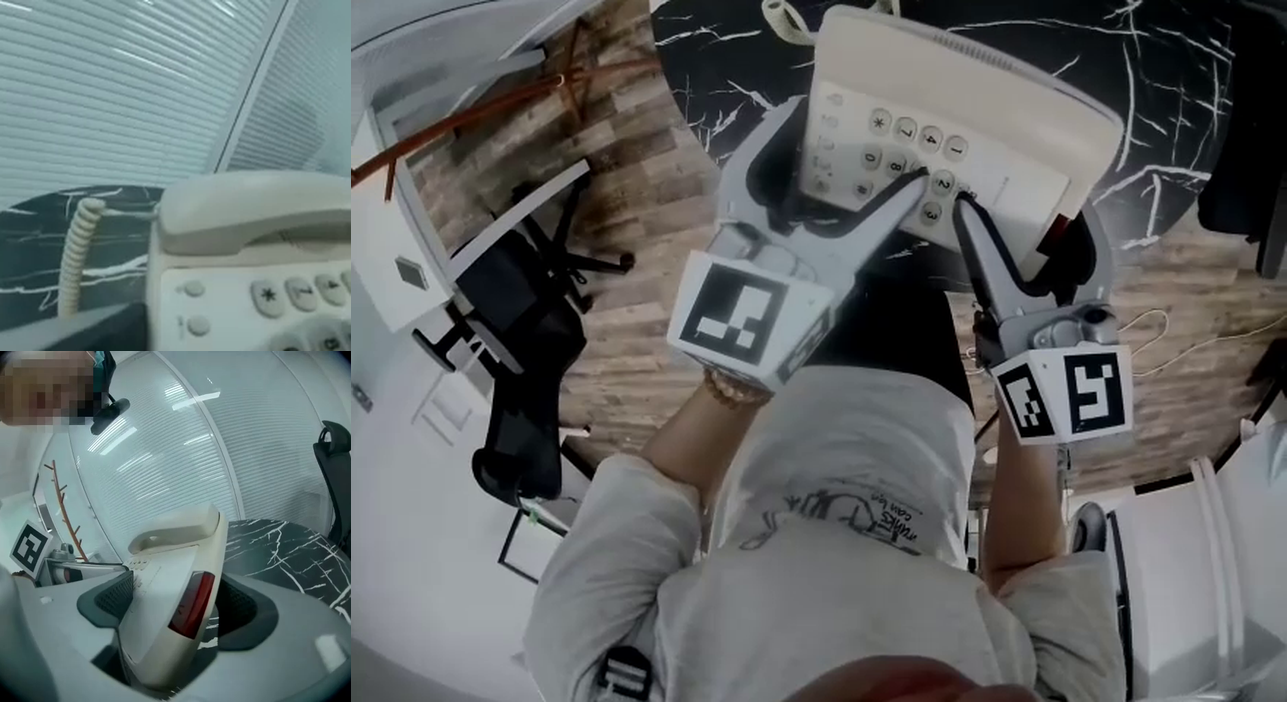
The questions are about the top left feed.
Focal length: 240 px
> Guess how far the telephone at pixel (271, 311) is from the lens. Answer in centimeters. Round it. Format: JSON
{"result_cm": 8}
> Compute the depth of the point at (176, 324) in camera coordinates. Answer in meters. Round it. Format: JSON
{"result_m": 0.08}
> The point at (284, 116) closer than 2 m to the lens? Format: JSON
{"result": true}
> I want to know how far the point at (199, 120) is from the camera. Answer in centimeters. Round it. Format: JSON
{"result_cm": 62}
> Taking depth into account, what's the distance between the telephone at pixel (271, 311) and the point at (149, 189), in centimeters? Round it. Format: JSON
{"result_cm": 55}
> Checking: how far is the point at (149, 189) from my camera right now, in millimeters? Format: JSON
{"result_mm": 619}
